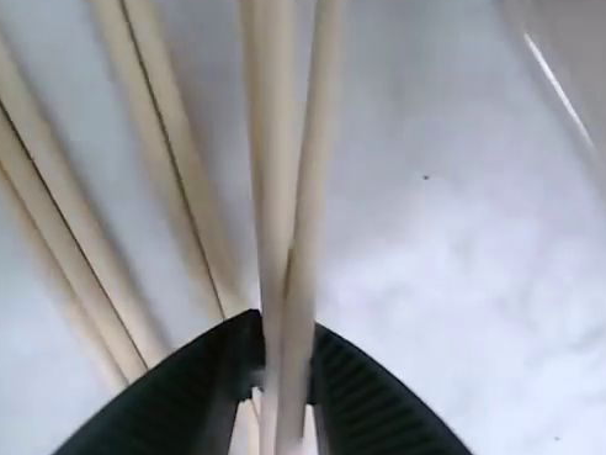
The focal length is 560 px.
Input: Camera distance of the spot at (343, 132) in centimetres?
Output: 13.9
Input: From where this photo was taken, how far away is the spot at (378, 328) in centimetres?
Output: 15.9
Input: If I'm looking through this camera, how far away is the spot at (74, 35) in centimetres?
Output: 11.8
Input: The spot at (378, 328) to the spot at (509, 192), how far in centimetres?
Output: 5.1
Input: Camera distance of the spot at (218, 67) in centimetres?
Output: 12.1
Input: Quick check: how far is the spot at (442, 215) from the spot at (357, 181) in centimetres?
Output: 2.6
